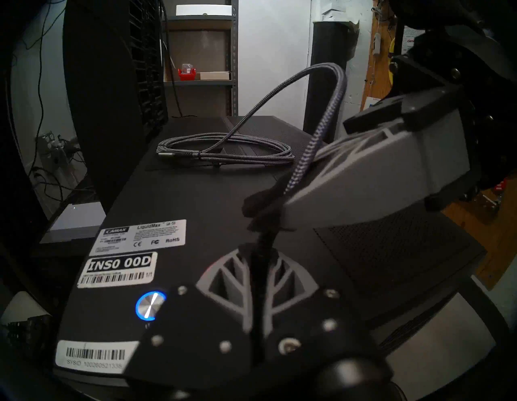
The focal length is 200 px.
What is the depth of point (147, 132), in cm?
38.3
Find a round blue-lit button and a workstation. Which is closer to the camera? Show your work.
Round blue-lit button: at (149, 302), depth ≈ 9.8 cm
Workstation: at (196, 255), depth ≈ 12.9 cm
Depths: 9.8 < 12.9
Closer to the camera: round blue-lit button
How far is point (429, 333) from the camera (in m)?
0.623
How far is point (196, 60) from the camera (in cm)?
131.2
